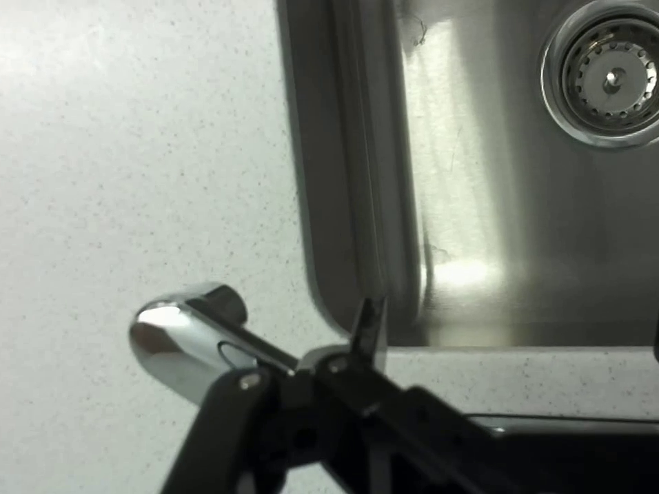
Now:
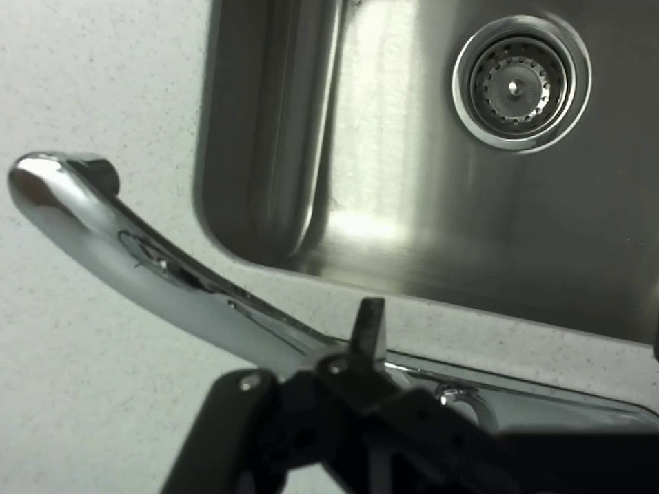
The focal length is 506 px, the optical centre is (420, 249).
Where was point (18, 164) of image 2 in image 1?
[139, 317]
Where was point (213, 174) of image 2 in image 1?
[322, 259]
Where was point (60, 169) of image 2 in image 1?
[179, 312]
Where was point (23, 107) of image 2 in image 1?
[130, 238]
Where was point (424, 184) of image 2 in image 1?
[537, 209]
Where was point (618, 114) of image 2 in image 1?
out of view
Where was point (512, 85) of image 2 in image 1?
[610, 76]
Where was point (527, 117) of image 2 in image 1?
[636, 105]
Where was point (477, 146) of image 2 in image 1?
[586, 153]
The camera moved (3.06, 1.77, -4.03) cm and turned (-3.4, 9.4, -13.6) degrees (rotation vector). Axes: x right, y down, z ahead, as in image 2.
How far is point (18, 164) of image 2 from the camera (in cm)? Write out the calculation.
In image 1: (139, 317)
Lens distortion: small
Corrected for the turn = (139, 317) rotated by (3.4, -9.4, 13.6) degrees = (14, 207)
Shift in y = 207 − 164 = 43 px
Pixels from centre = 207 − 249 = -42 px
Depth = (focal length × move down − pixels from centre × move ahead) / shift = (506 × 1.77 − (-42) × (-4.03)) / 43 = (895.62 − 169.26) / 43 = 726.36 / 43 = 16.9 cm
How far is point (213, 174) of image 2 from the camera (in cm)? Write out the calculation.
In image 1: (322, 259)
Lens distortion: small
Corrected for the turn = (322, 259) rotated by (3.4, -9.4, 13.6) degrees = (237, 194)
Shift in x = 237 − 213 = 24 px
Pixels from centre = 237 − 420 = -183 px
Depth = (focal length × move right − pixels from centre × move ahead) / shift = (506 × 3.06 − (-183) × (-4.03)) / 24 = (1548.36 − 737.49) / 24 = 810.87 / 24 = 33.8 cm
